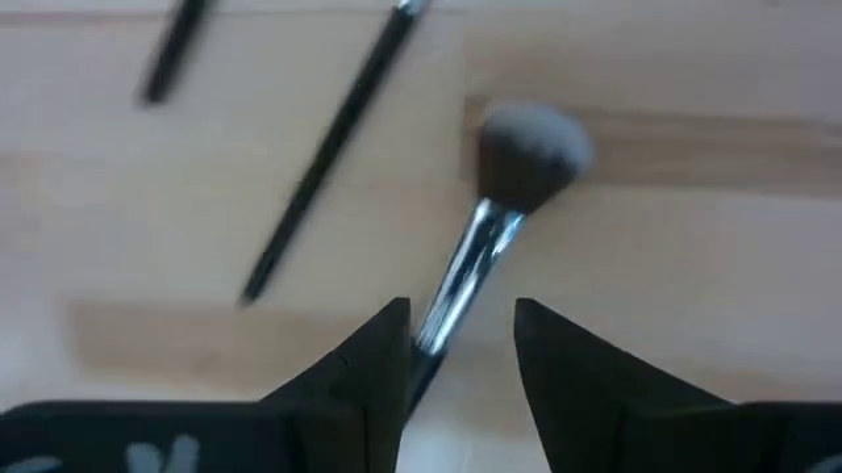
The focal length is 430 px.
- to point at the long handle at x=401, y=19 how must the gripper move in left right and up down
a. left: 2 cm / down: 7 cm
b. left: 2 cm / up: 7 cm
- b
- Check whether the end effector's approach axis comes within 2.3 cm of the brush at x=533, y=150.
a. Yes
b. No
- b
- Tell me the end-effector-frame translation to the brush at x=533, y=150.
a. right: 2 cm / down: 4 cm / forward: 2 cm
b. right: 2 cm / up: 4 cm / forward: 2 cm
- b
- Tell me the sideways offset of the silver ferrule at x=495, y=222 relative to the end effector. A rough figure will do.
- Right: 1 cm.
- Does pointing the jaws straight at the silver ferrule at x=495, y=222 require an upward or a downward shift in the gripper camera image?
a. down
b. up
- b
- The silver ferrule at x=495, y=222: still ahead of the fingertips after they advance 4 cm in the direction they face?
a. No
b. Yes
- a
